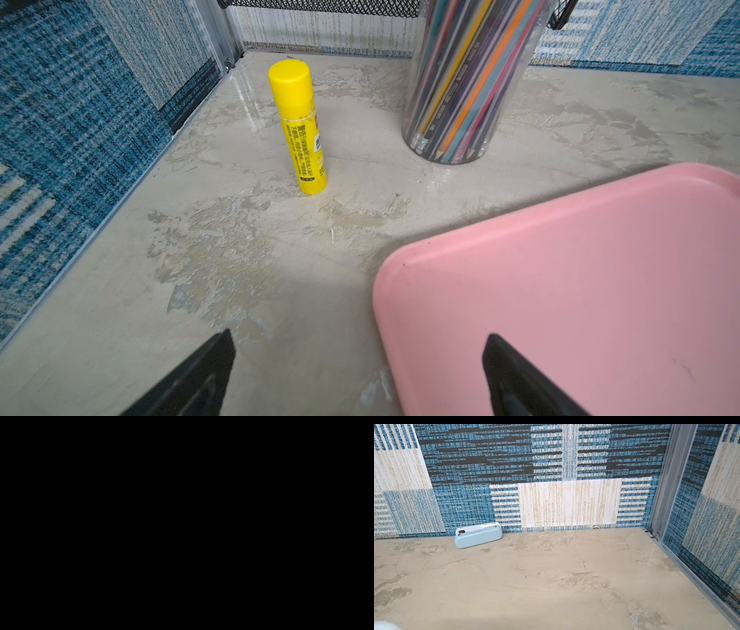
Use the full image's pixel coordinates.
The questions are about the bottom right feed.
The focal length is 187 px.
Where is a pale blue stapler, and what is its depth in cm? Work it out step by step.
Position in the image: (478, 534)
Edges: (454, 539), (502, 529)
Apparent span = sqrt((502 - 454)^2 + (539 - 529)^2) = 49 px
Actual span: about 10.6 cm
Distance = focal length * actual span / apparent span = 187 * 10.6 / 49 = 40.5 cm
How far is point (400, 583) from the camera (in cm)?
34.1
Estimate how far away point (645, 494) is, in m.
0.464
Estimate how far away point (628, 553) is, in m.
0.384
